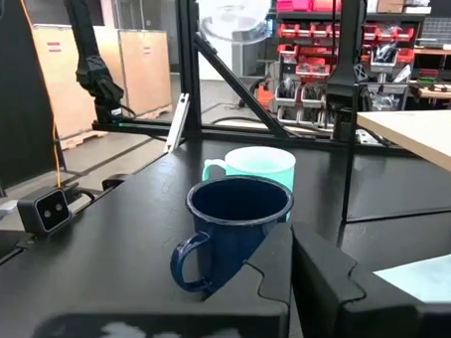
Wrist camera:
After rotating the image 180 degrees, would the handle @ column 187, row 247 be shown lower than the turquoise mug @ column 263, row 162?
[A] yes
[B] no
[B]
Scrolling through this picture from its lower end, which of the turquoise mug @ column 263, row 162 or the handle @ column 187, row 247 do you come across first?
[A] the handle
[B] the turquoise mug
[A]
If a ripple spread out evenly in all directions from the camera, which object would it pass second, the turquoise mug @ column 263, row 162 or the handle @ column 187, row 247?
[A] the handle
[B] the turquoise mug
[B]
If the handle @ column 187, row 247 were perfectly sharp in this shot, would any blur on the turquoise mug @ column 263, row 162 come from it being in front of the focus or behind the focus?
[A] in front of the focus
[B] behind the focus
[B]
To get the handle @ column 187, row 247 sliding toward the turquoise mug @ column 263, row 162, which side of it do I hit, left or right, camera view?
[A] left
[B] right
[A]
To make the turquoise mug @ column 263, row 162's bounding box enclose the handle @ column 187, row 247 as well, do you extend it on the left or right side?
[A] right
[B] left
[B]
